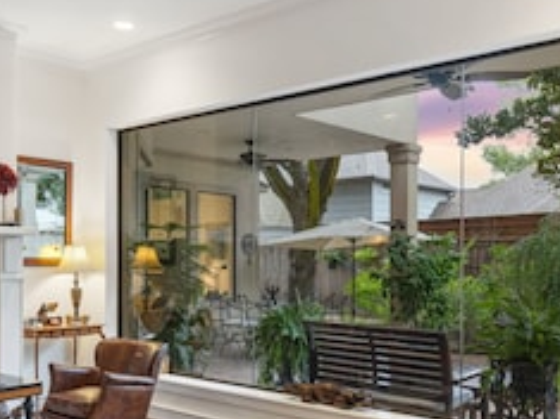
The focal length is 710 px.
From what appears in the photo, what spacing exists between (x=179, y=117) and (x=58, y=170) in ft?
4.02

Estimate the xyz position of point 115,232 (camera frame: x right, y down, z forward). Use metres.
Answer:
(-1.49, 0.22, 6.33)

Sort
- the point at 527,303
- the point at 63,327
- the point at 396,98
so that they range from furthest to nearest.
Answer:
1. the point at 63,327
2. the point at 396,98
3. the point at 527,303

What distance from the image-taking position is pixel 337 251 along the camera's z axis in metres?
4.95

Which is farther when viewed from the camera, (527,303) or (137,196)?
(137,196)

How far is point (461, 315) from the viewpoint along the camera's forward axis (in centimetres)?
429

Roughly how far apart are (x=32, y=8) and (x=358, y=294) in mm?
3076

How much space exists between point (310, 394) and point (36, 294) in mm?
2683

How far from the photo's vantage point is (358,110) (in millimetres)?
4968

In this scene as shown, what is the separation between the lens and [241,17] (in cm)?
530

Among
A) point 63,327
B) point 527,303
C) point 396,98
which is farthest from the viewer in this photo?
point 63,327

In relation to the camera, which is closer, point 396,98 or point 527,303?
point 527,303

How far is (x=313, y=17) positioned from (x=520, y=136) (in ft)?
5.41

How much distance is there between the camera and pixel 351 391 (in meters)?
4.70

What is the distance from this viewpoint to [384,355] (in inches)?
180

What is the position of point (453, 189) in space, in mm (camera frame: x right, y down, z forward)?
(1038, -103, 4387)

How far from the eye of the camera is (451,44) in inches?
168

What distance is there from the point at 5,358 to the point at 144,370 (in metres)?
1.20

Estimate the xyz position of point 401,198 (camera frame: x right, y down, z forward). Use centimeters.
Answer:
(77, -5, 464)

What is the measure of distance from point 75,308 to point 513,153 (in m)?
3.87

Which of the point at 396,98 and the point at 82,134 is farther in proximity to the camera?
the point at 82,134

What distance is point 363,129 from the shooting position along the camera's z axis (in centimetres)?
494

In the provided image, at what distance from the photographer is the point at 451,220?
437cm
